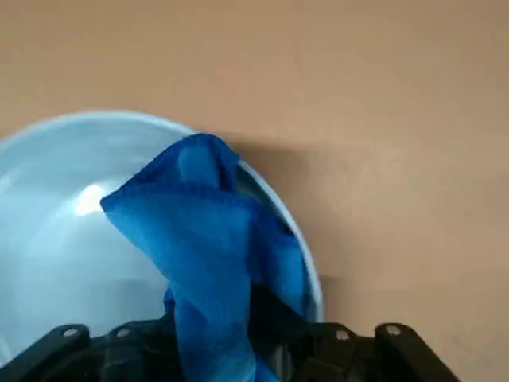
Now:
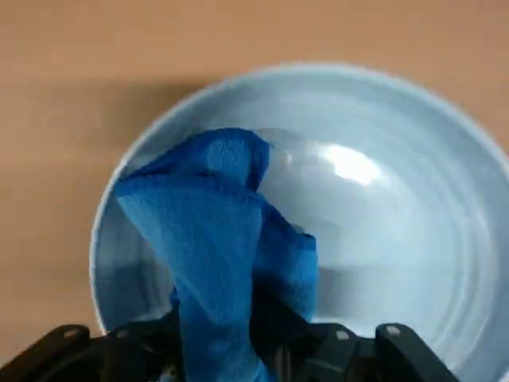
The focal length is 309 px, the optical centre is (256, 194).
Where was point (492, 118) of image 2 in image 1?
[305, 176]
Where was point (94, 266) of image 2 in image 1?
out of view
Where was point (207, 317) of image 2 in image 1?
moved
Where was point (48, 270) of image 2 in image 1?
out of view
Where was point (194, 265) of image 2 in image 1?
moved
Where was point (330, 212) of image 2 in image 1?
hidden
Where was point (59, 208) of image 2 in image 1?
out of view
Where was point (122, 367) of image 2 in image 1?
on the gripper
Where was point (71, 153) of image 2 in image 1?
out of view
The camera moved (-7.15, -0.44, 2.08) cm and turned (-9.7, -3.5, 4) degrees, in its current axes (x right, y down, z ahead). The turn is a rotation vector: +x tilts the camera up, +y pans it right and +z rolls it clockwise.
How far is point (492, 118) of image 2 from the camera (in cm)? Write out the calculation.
Same point in image 1: (305, 176)
Lens distortion: small
Corrected for the turn = (305, 176) rotated by (9.7, 3.5, -4) degrees = (323, 118)
Disparity in x = 323 − 492 = -169 px
Pixels from centre = 323 − 256 = 67 px
Depth = (focal length × move right − pixels from centre × move ahead) / disparity = (309 × (-7.15) − 67 × 2.08) / (-169) = (-2209.35 − 139.36) / (-169) = -2348.71 / (-169) = 13.9 cm
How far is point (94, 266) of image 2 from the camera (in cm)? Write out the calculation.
Same point in image 1: out of view, so can't triangulate
Depth ≈ 14.2 cm
